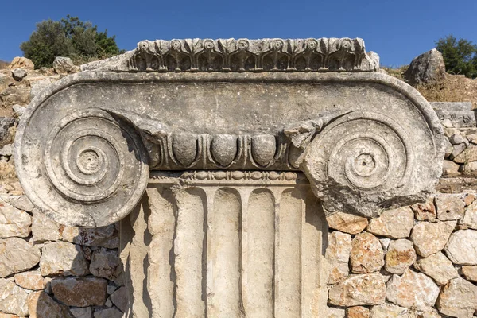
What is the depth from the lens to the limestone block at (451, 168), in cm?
500.4
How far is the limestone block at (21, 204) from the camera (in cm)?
361.7
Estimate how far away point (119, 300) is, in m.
3.451
